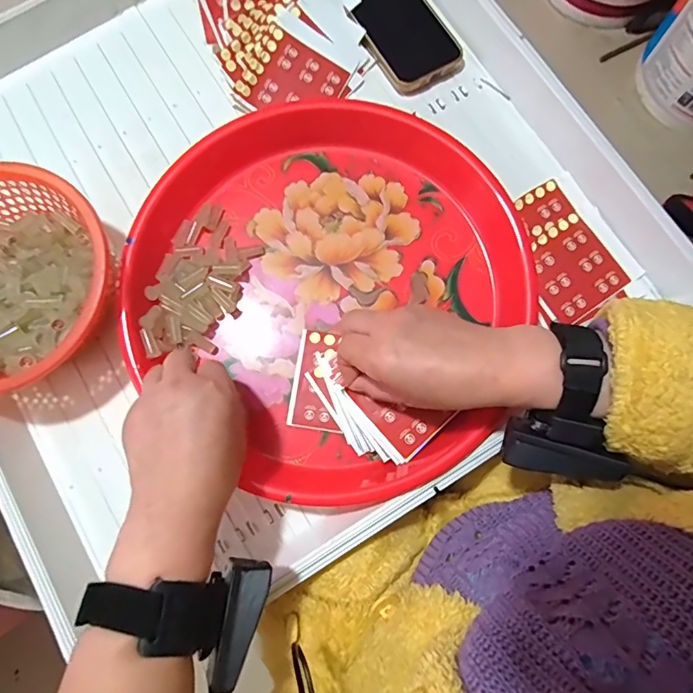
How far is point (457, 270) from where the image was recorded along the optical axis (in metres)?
0.415

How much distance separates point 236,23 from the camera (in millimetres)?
439

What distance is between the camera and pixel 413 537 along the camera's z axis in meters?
0.388

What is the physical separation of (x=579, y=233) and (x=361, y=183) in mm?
201

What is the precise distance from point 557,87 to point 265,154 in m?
0.266

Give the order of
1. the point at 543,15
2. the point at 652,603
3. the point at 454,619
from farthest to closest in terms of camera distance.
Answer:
the point at 543,15 > the point at 454,619 > the point at 652,603

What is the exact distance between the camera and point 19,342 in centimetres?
35.3

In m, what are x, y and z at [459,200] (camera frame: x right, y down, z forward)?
(0.101, -0.131, 0.420)

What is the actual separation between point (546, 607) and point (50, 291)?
0.384 meters

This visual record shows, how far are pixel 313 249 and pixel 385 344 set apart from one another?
0.481 feet

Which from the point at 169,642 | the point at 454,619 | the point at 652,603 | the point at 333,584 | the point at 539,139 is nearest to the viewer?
the point at 652,603

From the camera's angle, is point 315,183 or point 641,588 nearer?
point 641,588

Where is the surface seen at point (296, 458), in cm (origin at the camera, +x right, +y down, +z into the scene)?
(-4.1, 9.2, 38.5)

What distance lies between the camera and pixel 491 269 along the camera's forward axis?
1.342ft

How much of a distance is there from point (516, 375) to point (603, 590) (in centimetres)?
12.2

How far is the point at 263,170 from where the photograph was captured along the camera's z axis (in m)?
0.435

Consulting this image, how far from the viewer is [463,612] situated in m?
0.275

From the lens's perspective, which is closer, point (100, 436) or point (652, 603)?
point (652, 603)

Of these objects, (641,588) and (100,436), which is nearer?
(641,588)

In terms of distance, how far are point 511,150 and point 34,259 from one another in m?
0.430

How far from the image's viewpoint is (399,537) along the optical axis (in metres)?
0.381

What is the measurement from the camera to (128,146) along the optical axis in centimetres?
44.7

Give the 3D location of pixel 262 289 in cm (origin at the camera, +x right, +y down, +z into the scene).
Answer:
(-7.4, -5.0, 41.3)
